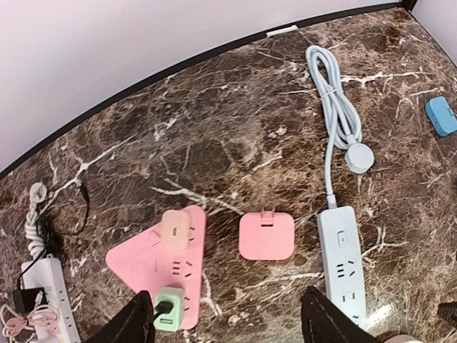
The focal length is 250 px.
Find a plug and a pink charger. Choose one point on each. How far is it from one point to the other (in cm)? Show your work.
Plug: at (359, 157), depth ≈ 26.8 cm
Pink charger: at (267, 232), depth ≈ 27.8 cm
Difference across the image ≈ 14.5 cm
Depth difference = 27.8 - 26.8 = 1.0 cm
Straight-line distance = √(difference across the image² + depth difference²) = √(14.5² + 1.0²) = 14.5 cm
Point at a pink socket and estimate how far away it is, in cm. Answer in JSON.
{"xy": [162, 257], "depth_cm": 26.4}
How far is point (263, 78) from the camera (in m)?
0.353
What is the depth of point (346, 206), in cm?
28.8
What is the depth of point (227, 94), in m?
0.352
